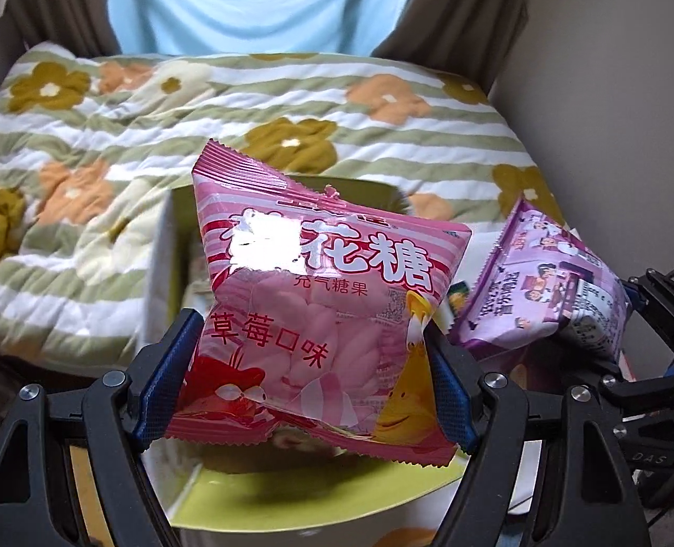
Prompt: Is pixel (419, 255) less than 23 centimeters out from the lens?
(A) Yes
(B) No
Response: (A) Yes

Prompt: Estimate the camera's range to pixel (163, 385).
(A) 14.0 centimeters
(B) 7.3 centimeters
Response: (B) 7.3 centimeters

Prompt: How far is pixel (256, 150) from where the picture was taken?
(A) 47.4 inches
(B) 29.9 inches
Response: (B) 29.9 inches

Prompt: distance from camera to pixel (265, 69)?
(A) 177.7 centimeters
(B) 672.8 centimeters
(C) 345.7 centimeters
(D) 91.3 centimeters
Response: (D) 91.3 centimeters

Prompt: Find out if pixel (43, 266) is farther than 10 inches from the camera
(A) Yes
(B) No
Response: (A) Yes

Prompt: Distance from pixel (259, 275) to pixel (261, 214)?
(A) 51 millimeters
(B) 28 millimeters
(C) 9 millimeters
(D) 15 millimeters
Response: (B) 28 millimeters

